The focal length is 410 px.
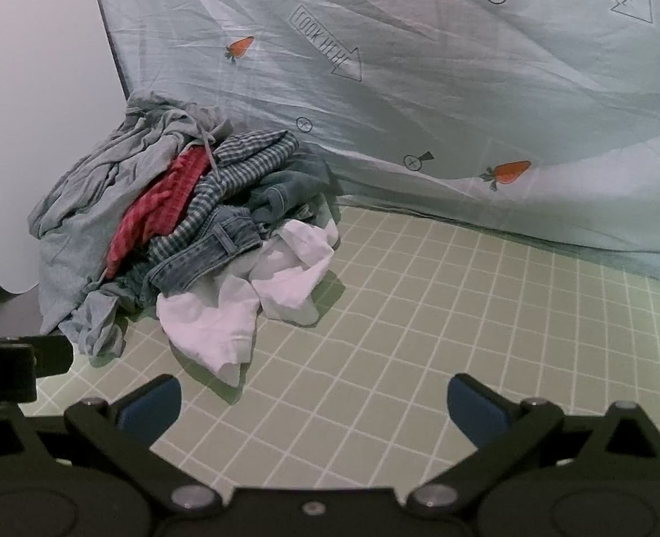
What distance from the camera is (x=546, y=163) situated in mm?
477

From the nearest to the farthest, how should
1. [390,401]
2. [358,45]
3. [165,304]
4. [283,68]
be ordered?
[390,401] → [165,304] → [358,45] → [283,68]

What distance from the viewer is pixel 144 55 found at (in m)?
0.658

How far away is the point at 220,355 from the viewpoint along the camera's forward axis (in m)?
0.368

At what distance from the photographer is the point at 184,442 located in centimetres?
33.4

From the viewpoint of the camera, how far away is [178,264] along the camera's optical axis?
44.9 centimetres

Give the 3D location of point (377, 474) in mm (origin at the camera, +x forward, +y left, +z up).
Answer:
(300, -39, -163)

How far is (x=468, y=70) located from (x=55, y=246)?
0.589 metres

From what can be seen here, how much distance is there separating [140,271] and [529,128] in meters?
0.523

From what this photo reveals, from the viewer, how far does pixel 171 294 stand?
44.9cm

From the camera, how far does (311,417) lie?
0.352m

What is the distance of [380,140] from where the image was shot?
583 millimetres

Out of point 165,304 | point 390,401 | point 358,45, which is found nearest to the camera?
point 390,401

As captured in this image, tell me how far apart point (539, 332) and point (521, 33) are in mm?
349

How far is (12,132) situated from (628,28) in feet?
2.900

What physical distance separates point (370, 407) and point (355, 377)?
3.8cm

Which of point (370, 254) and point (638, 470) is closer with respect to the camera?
point (638, 470)

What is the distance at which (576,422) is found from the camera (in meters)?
0.076

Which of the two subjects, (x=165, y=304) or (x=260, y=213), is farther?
(x=260, y=213)

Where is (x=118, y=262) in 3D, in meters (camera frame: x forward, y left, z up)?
(0.453, 0.254, 0.009)

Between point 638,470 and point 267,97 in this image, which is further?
point 267,97

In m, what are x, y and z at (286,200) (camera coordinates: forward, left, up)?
(0.515, 0.054, 0.085)

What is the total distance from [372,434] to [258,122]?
1.773 feet
